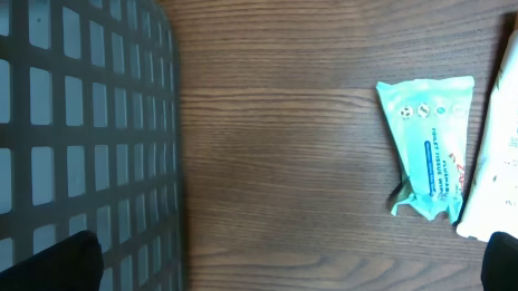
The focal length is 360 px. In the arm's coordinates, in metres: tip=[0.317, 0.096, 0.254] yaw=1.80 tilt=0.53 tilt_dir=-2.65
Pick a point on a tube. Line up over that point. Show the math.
Tube: at (511, 206)
Spot straight below the gripper: (324, 174)
Gap right in the picture ≈ 0.160 m
Gap up in the picture ≈ -0.021 m
Picture right, in the arm's axes = (cos(yaw), sin(yaw)) = (cos(1.80), sin(1.80)) = (-0.227, 0.974)
Picture up, in the arm's axes = (-sin(yaw), cos(yaw)) = (-0.974, -0.227)
Move = gap right · picture right + gap up · picture up = 0.160 · (-0.227, 0.974) + (-0.021) · (-0.974, -0.227) = (-0.016, 0.161) m
Goal = tip + move = (0.317, 0.096) + (-0.016, 0.161) = (0.301, 0.257) m
Length of the move = √((-0.016)² + 0.161²) = 0.162 m
Already lined up (within 0.02 m)? 0.162 ≥ 0.02, so no
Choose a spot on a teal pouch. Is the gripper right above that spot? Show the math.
Teal pouch: at (424, 104)
Spot straight below the gripper: (324, 174)
Gap right in the picture ≈ 0.088 m
Gap up in the picture ≈ 0.066 m
Picture right, in the arm's axes = (cos(yaw), sin(yaw)) = (cos(1.80), sin(1.80)) = (-0.227, 0.974)
Picture up, in the arm's axes = (-sin(yaw), cos(yaw)) = (-0.974, -0.227)
Move = gap right · picture right + gap up · picture up = 0.088 · (-0.227, 0.974) + 0.066 · (-0.974, -0.227) = (-0.084, 0.071) m
Goal = tip + move = (0.317, 0.096) + (-0.084, 0.071) = (0.233, 0.167) m
Length of the move = √((-0.084)² + 0.071²) = 0.110 m
Lined up (within 0.02 m)? 0.110 ≥ 0.02, so no
